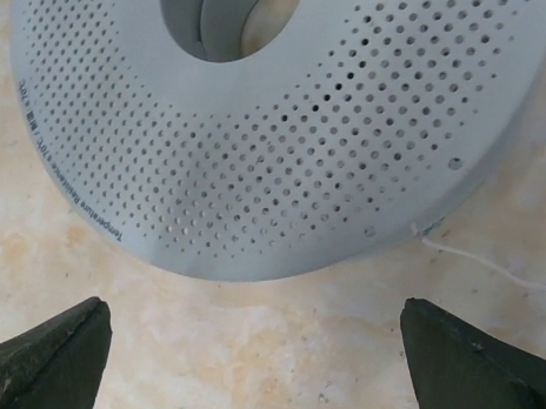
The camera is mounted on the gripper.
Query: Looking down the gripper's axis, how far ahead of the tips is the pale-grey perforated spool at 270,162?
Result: 1.6 inches from the fingertips.
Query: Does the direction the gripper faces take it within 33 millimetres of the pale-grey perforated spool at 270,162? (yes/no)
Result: yes
